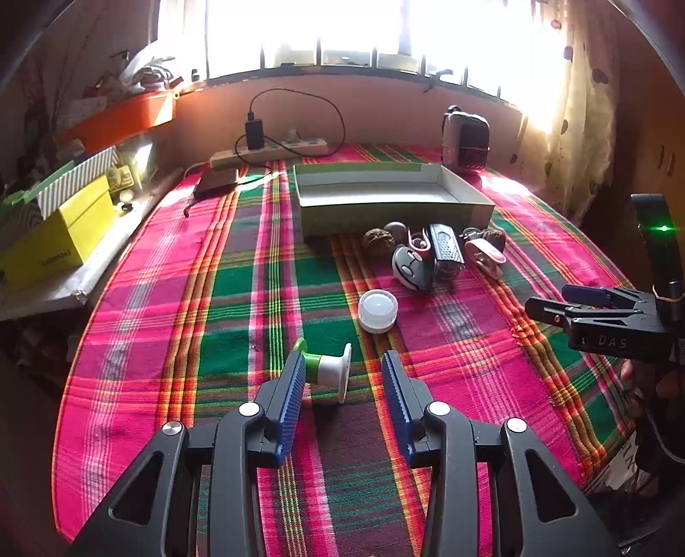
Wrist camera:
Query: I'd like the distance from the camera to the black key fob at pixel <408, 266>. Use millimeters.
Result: 208 millimeters or so.
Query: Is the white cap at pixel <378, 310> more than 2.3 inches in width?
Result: no
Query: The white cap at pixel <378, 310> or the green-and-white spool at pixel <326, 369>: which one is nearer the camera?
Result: The green-and-white spool is the nearer one.
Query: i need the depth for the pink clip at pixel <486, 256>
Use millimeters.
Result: Looks like 225 millimeters.
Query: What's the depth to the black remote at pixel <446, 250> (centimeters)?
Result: Maybe 22.1 centimeters.
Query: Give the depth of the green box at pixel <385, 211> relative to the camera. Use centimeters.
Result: Looks like 26.4 centimeters.
